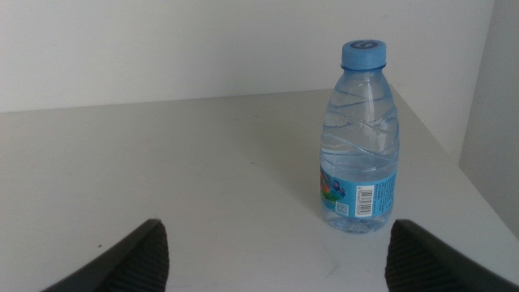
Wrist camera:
Q1. With the gripper opened to 4 cm, will the bottle seen at (x=359, y=137) fit between the fingers?
A1. nope

Q2. The blue cap seen at (x=362, y=51) width (centimetres)? Roughly is fine.
A2. 3 cm

Q3. How long does the bottle seen at (x=359, y=137) measure from end to end (centimetres)? Roughly is fine.
A3. 17 cm

Q4. distance from camera to the blue cap seen at (x=362, y=51) (centimetres)? Roughly is fine.
A4. 26 cm

